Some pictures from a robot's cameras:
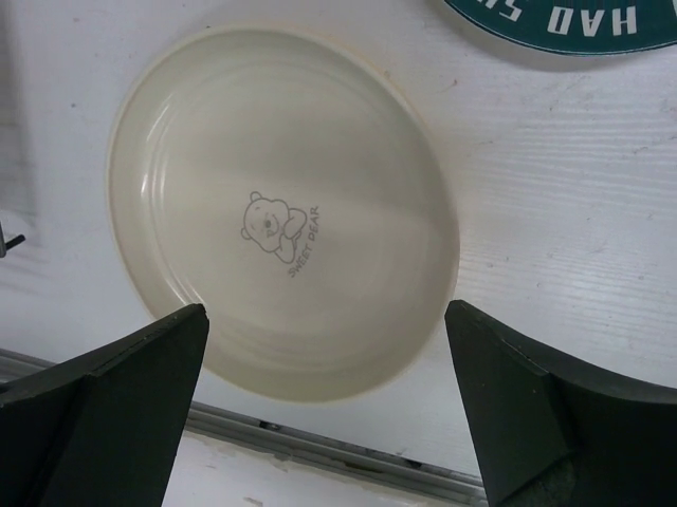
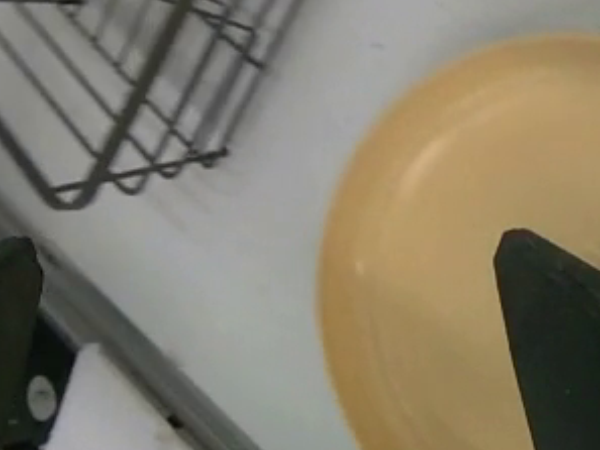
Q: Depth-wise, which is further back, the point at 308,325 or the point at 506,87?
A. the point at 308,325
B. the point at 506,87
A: A. the point at 308,325
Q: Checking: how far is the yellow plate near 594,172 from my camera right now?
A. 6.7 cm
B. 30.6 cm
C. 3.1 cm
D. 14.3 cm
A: B. 30.6 cm
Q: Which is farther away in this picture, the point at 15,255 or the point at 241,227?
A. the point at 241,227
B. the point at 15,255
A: A. the point at 241,227
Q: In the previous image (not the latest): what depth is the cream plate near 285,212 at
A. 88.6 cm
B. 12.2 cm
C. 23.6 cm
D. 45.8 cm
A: C. 23.6 cm
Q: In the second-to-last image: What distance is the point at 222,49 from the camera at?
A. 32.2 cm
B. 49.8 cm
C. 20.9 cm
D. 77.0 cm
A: C. 20.9 cm
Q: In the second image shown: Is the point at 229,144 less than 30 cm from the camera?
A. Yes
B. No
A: B. No
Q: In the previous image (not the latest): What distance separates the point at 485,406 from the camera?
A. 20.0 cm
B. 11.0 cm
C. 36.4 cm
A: B. 11.0 cm
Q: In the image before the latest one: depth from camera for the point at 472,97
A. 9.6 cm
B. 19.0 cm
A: B. 19.0 cm
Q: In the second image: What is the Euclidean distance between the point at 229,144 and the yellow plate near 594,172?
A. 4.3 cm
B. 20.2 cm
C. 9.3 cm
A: B. 20.2 cm
